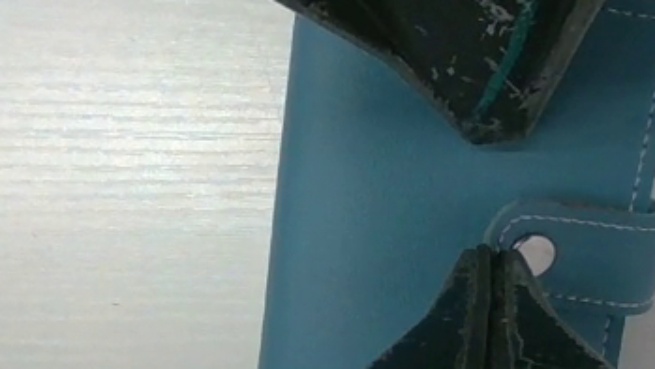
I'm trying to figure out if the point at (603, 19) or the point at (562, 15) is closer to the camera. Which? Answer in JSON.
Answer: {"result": "point at (562, 15)"}
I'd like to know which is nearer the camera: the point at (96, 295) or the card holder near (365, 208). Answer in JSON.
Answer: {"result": "card holder near (365, 208)"}
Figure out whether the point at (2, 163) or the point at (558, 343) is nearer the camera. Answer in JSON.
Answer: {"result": "point at (558, 343)"}
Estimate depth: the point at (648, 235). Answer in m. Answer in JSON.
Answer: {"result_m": 0.15}
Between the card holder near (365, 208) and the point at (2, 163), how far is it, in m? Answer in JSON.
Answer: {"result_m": 0.08}
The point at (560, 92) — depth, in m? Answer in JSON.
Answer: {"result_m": 0.15}
